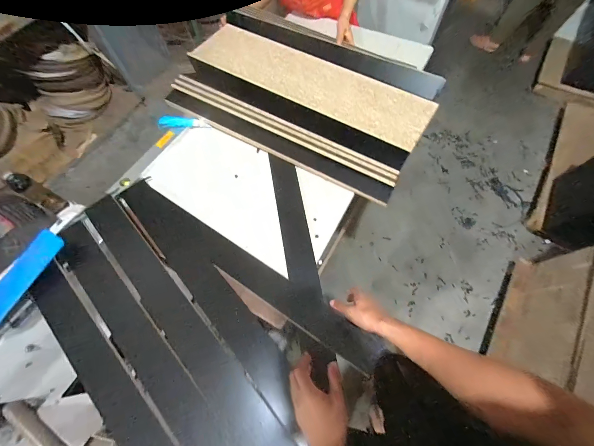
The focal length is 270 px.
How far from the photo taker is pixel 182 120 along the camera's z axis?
3.203ft

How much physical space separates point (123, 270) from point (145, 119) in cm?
192.5

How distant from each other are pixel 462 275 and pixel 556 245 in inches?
20.73

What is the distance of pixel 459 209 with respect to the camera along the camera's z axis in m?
1.635

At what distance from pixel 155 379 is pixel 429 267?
1.437 m

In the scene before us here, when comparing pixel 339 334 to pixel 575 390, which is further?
pixel 575 390

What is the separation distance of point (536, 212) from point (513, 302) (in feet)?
1.915

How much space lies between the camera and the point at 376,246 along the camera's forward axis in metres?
1.590

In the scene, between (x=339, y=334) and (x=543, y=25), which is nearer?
(x=339, y=334)

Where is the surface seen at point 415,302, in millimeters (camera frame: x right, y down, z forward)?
(640, 431, 1454)

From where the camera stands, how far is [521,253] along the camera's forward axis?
146.1cm

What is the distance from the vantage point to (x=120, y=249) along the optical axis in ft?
2.409

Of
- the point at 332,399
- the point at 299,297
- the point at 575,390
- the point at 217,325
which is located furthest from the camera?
the point at 575,390

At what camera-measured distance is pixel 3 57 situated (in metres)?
1.495

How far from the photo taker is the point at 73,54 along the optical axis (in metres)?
1.755

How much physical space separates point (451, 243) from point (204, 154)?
1415 mm

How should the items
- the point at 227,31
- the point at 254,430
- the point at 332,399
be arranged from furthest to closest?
the point at 227,31
the point at 254,430
the point at 332,399

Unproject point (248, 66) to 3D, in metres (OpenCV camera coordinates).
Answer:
(-0.176, -0.570, 0.981)

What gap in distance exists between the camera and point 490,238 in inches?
60.92

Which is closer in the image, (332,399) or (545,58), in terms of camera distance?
(332,399)

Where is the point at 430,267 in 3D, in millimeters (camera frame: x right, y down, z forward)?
(763, 255, 1542)

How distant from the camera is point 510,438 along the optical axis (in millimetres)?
363

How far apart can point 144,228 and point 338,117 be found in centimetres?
70.0
